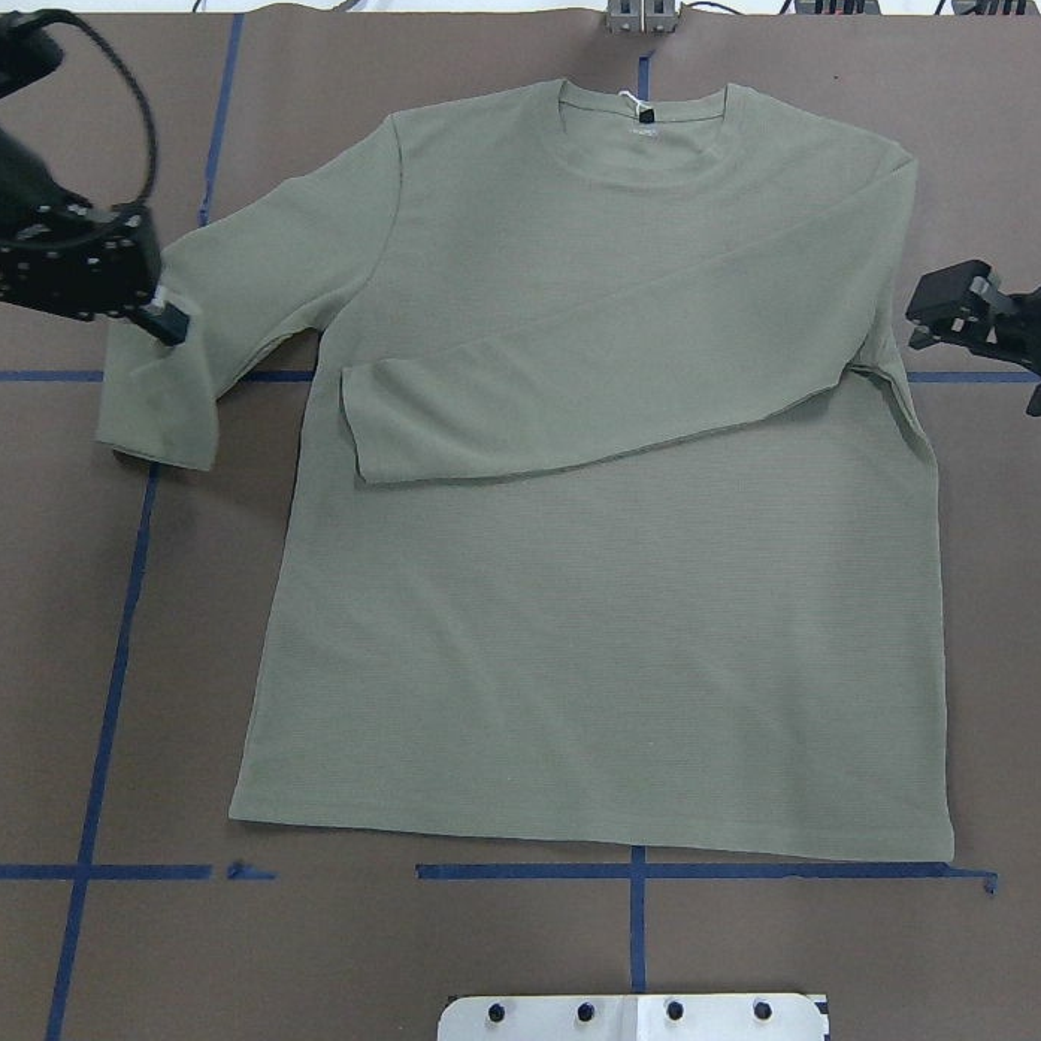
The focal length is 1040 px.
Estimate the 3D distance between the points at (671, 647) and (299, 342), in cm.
41.7
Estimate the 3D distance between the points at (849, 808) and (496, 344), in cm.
47.7
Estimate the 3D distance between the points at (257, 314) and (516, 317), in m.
0.226
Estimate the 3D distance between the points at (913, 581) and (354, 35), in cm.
75.2
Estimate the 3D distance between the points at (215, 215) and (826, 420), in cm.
57.9
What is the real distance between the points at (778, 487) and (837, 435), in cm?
7.1
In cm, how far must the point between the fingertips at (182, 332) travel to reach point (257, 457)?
18.8
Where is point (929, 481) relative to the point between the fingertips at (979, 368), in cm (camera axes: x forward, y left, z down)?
18.3, -1.4, 7.0
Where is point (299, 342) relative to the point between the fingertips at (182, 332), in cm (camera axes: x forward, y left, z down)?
20.5, -0.5, -2.4
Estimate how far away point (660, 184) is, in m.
0.965
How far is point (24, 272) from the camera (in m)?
0.611
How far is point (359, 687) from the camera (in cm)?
79.9
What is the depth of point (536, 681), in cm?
80.0
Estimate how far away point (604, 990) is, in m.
0.721
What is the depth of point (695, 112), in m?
0.990
